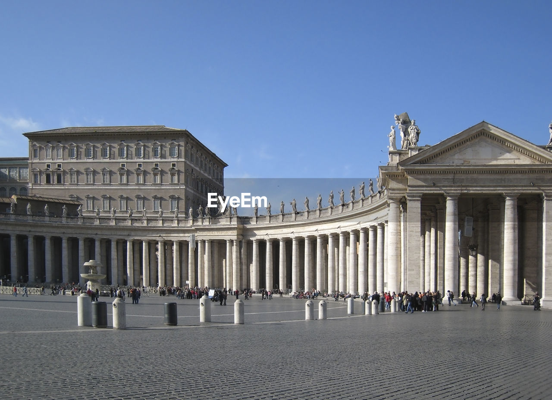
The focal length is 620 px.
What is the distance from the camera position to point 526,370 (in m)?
16.1

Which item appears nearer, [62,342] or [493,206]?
[62,342]

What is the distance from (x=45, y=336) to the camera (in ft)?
75.4

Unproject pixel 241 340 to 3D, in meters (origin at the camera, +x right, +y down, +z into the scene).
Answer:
(-1.26, 5.18, 22.78)

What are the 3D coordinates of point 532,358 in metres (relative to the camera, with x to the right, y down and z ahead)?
(7.60, 4.69, 18.30)

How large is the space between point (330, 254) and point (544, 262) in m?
34.1

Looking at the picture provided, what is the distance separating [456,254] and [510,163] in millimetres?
7971

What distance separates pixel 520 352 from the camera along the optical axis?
19484 millimetres

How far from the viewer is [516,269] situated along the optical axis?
4638cm

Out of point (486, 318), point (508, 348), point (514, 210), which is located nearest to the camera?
point (508, 348)

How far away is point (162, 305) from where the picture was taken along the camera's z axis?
173 feet

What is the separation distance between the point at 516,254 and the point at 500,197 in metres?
5.54

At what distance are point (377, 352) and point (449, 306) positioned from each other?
27.9 meters

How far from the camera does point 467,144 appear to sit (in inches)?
1873

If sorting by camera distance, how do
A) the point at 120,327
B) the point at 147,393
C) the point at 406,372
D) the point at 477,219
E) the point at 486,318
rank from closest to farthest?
the point at 147,393, the point at 406,372, the point at 120,327, the point at 486,318, the point at 477,219

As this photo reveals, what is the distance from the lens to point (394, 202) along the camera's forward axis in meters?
50.4

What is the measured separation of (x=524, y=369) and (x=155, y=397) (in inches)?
386

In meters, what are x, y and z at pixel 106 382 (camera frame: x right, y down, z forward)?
(-3.81, 4.11, 13.92)

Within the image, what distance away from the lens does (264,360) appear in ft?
57.5

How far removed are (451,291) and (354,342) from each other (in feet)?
87.2

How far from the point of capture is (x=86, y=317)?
91.3 ft

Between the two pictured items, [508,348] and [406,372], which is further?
[508,348]

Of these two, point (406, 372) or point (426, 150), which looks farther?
point (426, 150)
